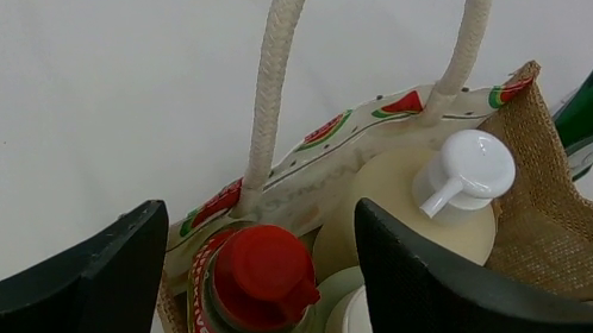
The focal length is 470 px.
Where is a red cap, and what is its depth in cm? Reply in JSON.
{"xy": [264, 288], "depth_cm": 12.3}
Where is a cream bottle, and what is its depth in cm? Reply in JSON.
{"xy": [442, 192], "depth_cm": 18.1}
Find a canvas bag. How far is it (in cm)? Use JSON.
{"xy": [561, 243], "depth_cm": 22.8}
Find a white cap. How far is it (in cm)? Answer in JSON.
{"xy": [470, 171], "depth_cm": 18.3}
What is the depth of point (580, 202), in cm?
20.0
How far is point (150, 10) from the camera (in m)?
0.432
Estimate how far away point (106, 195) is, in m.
0.344
